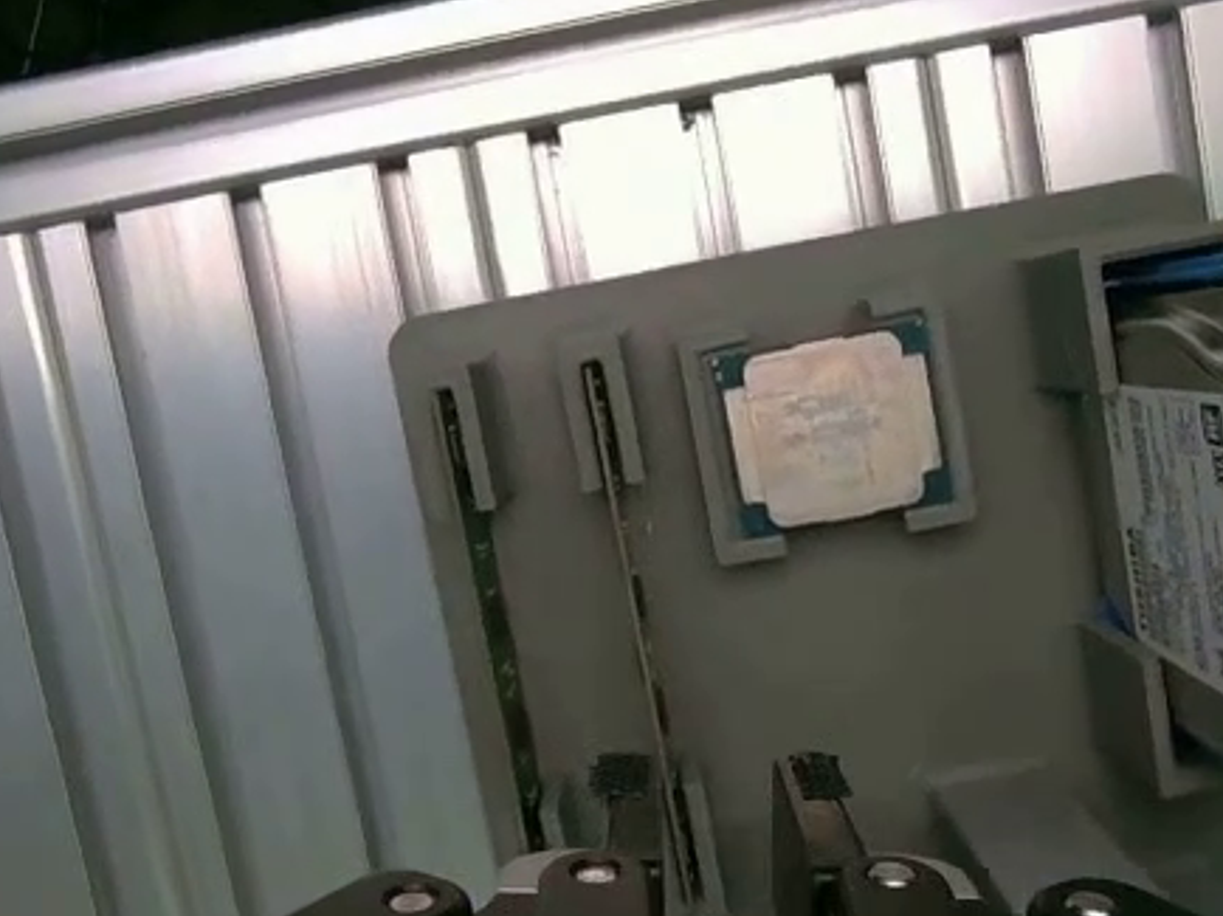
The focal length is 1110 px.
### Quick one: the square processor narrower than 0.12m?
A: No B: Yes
B

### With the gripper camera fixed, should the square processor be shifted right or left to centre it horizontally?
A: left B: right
A

